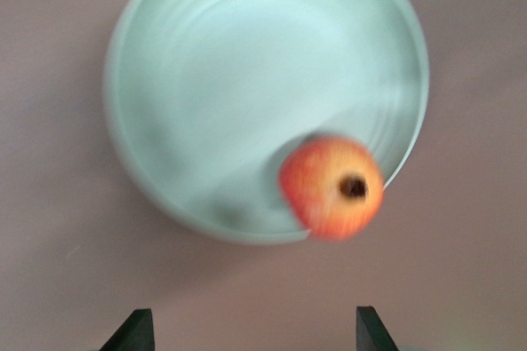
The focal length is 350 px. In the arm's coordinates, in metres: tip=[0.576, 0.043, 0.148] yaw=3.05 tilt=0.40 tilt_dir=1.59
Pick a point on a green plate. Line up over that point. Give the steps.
Green plate: at (231, 67)
Where the gripper would land: (254, 174)
Offset right in the picture ≈ -0.013 m
Offset up in the picture ≈ 0.087 m
Picture right, in the arm's axes = (cos(yaw), sin(yaw)) = (cos(3.05), sin(3.05)) = (-0.996, 0.091)
Picture up, in the arm's axes = (-sin(yaw), cos(yaw)) = (-0.091, -0.996)
Move = offset right * picture right + offset up * picture up = -0.013 * (-0.996, 0.091) + 0.087 * (-0.091, -0.996) = (0.005, -0.088) m
Target = tip + move = (0.576, 0.043) + (0.005, -0.088) = (0.581, -0.045) m
Length of the move = sqrt(0.005^2 + (-0.088)^2) = 0.088 m
Already lined up (within 0.02 m)? 0.088 >= 0.02, so no
